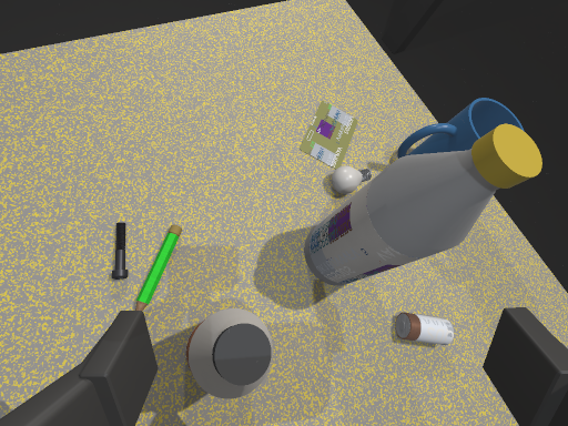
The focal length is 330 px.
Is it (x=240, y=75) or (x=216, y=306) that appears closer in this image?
(x=216, y=306)

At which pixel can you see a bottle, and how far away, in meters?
(231, 353), 0.170 meters

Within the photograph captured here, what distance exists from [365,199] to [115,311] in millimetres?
220

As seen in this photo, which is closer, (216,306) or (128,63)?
(216,306)

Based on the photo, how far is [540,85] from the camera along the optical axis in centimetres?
222.9

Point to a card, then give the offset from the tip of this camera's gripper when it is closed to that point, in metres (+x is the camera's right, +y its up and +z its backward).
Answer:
(328, 135), offset (0.044, 0.133, -0.303)

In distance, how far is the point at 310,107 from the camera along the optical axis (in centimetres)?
41.1

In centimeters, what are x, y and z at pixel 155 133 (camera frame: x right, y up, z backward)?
(-13.2, 8.1, -33.7)

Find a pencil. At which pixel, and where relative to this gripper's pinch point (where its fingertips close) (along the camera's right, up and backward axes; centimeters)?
[158, 267], offset (-12.0, -0.9, -18.3)

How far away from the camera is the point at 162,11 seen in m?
1.500

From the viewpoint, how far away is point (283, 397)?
0.285m

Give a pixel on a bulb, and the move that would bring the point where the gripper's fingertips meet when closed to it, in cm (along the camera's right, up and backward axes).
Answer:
(348,179), offset (5.8, 7.5, -25.3)

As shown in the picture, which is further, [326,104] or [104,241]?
[326,104]

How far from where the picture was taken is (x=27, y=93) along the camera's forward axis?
313 millimetres

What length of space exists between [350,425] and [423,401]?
0.269 ft

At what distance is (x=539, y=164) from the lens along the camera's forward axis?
162mm

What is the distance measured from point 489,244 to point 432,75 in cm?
182.0

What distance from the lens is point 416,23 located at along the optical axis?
169.6 centimetres

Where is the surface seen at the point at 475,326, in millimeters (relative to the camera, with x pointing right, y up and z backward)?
(215, -128, -369)

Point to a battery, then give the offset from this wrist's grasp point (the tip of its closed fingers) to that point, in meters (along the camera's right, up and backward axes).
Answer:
[424,328], offset (0.125, -0.074, -0.220)

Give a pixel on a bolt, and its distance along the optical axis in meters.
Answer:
[120,253], 0.278 meters

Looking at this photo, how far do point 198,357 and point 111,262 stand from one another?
0.141 m

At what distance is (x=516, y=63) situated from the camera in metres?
2.237
